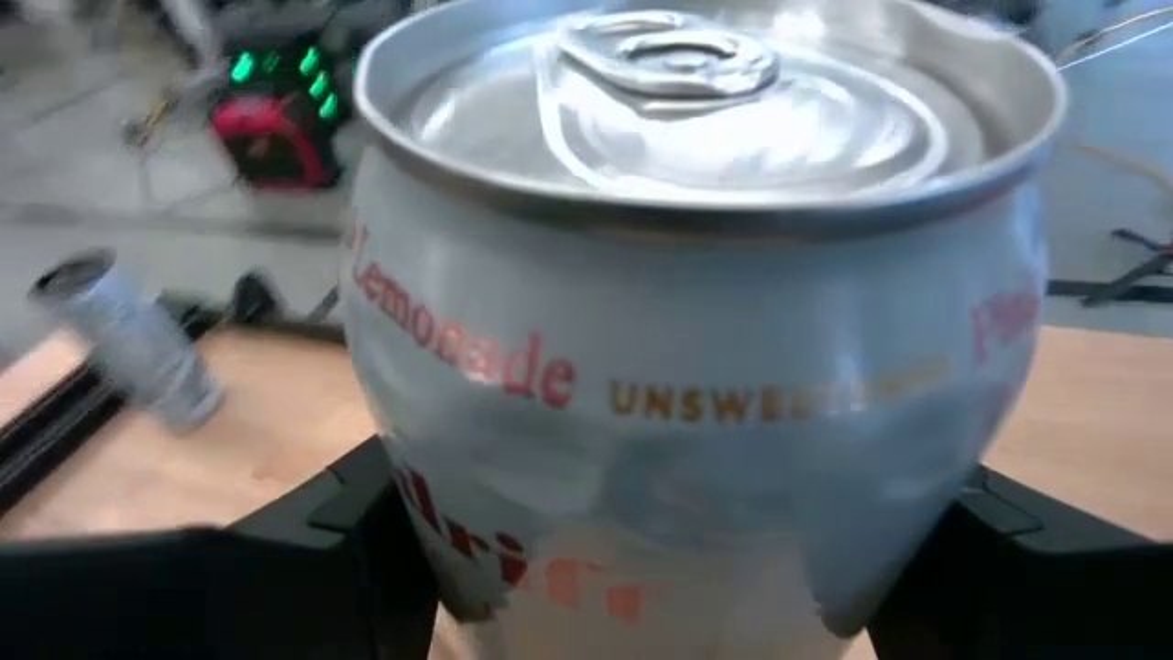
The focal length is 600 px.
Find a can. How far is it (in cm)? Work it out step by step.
Position in the image: (143, 356)
Endpoints: (99, 370), (162, 310)
Size in the image = √((162 - 99)² + (370 - 310)²) = 87 px
True size ≈ 6.8 cm
Distance from the camera = focal length × true size / size in the image = 600 × 6.8 / 87 = 46.9 cm
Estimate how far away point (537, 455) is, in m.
0.06
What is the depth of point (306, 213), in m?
2.51
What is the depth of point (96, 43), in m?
3.44
